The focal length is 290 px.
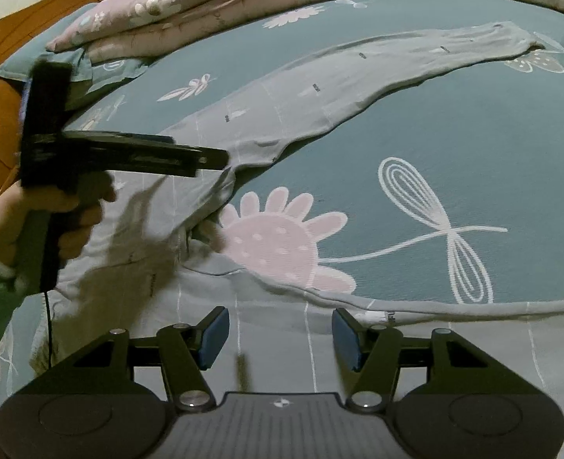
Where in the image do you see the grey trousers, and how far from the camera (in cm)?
(291, 107), 30.4 cm

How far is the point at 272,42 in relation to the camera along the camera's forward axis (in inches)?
18.10

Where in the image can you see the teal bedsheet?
(467, 134)

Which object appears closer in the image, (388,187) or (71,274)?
(388,187)

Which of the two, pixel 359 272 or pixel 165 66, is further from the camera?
pixel 165 66

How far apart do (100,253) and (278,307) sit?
0.23 metres

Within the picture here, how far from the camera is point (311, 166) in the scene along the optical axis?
9.77 inches

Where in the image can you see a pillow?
[76,68]

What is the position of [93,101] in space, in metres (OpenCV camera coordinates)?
(-0.621, -0.436, 0.751)

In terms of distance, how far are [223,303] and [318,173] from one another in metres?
0.13

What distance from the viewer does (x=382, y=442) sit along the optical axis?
41mm

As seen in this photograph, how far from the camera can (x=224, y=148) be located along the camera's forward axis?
0.998 feet

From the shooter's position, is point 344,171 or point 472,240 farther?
point 344,171

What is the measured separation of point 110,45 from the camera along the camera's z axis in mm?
652

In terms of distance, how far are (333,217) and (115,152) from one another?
162mm

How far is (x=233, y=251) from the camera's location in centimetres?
22.8

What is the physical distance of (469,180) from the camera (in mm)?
190

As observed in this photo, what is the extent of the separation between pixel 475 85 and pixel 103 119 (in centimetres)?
74.9

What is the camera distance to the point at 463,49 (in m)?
0.28

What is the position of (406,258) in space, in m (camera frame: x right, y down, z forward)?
(0.081, 0.019, 0.178)
